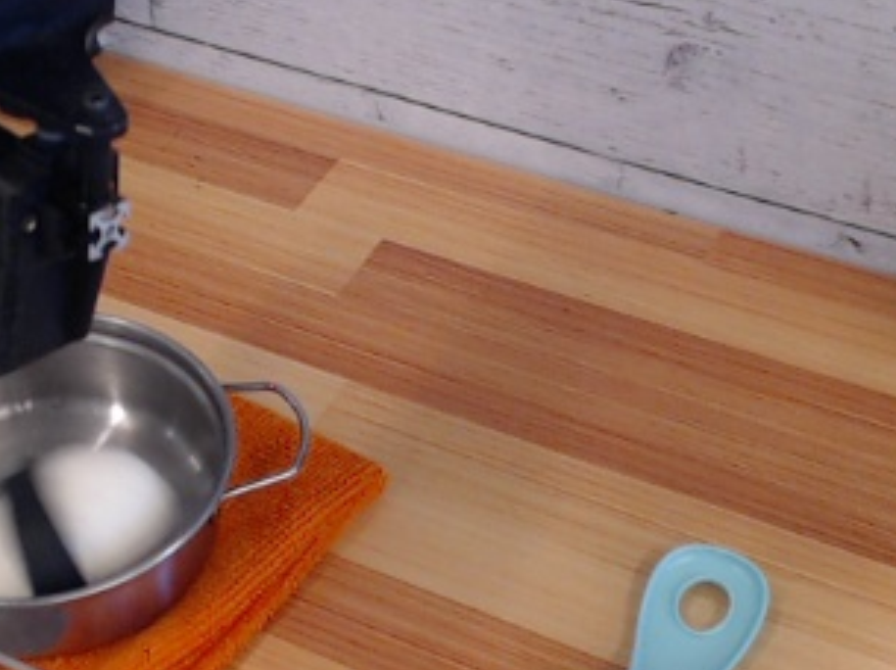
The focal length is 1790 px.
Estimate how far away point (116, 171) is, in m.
0.350
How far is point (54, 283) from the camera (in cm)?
36.6
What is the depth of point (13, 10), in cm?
34.3
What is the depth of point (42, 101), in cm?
32.9
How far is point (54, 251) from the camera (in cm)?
34.8
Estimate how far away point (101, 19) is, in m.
0.360
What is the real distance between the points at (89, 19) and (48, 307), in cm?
5.9
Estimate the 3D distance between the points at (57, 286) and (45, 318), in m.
0.007
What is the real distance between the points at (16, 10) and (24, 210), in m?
0.041
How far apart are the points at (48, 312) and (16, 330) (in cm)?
1.6
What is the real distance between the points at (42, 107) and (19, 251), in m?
0.029
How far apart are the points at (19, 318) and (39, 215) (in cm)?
2.3
